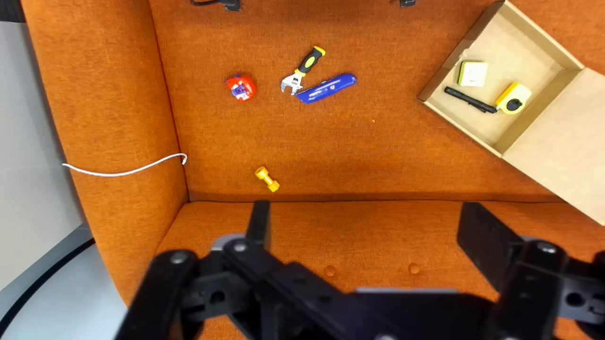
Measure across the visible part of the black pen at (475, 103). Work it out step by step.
Actual size ≈ 13.5 cm
Edge pixels: (444, 89), (495, 112)
Size in pixels = √((495 − 444)² + (112 − 89)²) = 56 px
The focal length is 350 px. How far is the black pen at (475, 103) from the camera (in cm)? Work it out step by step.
Depth = focal length × actual size ÷ size in pixels = 350 × 13.5 ÷ 56 = 84.4 cm
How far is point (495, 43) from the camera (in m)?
0.768
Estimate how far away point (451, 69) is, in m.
0.743
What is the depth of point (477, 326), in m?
0.084
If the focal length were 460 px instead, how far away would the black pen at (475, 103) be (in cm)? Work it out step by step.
Depth = focal length × actual size ÷ size in pixels = 460 × 13.5 ÷ 56 = 110.9 cm
